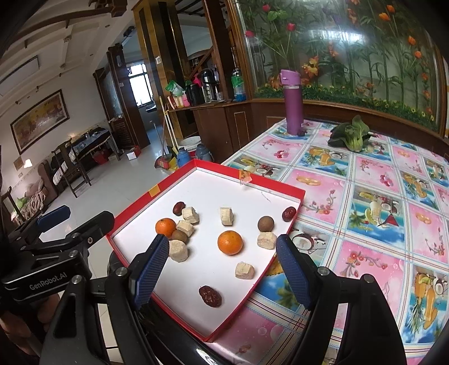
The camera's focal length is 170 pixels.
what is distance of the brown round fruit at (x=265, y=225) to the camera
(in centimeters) 23.4cm.
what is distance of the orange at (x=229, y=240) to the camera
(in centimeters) 21.0cm.
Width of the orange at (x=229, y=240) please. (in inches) 1.3in.
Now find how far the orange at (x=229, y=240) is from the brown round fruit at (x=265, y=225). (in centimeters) 5.8cm.
